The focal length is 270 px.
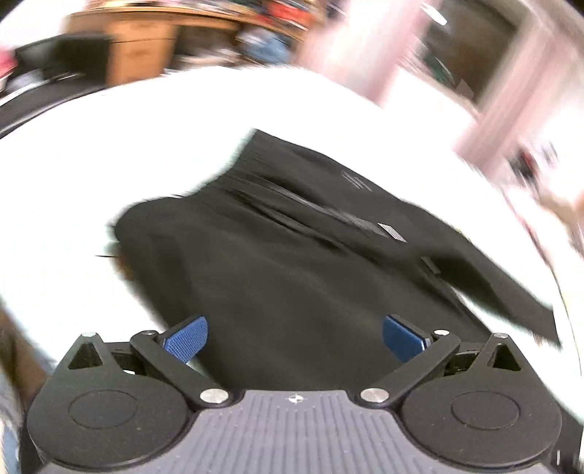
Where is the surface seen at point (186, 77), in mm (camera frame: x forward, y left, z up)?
(615, 311, 501)

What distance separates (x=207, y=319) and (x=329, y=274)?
14.3 cm

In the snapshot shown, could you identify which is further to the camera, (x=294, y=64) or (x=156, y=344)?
(x=294, y=64)

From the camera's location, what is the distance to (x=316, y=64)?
1.938 metres

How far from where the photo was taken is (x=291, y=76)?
1088mm

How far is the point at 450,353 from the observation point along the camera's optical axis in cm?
7.6

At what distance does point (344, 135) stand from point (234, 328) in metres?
0.654

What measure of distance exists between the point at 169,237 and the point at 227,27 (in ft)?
6.241

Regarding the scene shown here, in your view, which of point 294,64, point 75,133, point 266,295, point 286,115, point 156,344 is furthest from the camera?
point 294,64

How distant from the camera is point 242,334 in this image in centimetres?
20.9

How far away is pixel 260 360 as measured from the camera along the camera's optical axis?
20.2cm

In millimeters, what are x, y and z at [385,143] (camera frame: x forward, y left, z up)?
(834, -306, 370)

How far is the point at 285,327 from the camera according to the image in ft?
0.757

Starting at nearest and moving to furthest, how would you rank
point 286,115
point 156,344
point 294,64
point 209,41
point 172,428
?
1. point 172,428
2. point 156,344
3. point 286,115
4. point 209,41
5. point 294,64

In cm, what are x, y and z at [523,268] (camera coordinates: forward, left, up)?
(67.3, -75.9, -5.1)

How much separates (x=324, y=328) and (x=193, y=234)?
15.0 cm

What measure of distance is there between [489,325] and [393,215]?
0.266 meters

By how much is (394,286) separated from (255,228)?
0.183 m

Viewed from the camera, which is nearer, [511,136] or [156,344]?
[156,344]

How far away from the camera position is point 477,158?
6.542 feet

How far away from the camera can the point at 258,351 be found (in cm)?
20.6

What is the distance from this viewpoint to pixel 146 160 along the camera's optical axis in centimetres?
32.8

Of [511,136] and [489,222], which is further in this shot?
[511,136]
